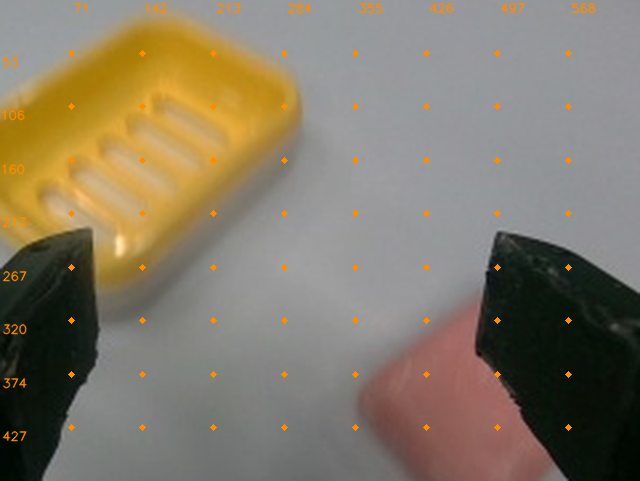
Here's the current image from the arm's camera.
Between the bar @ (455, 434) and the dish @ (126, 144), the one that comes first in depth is the bar.
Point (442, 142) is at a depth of 29.7 cm.
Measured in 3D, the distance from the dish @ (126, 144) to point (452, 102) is 17.1 cm.
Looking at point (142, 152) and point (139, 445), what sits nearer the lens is point (139, 445).
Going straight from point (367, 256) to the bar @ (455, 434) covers 8.7 cm.
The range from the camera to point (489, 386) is 19.0 cm.
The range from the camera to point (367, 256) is 24.8 cm.
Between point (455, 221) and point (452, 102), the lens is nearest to point (455, 221).
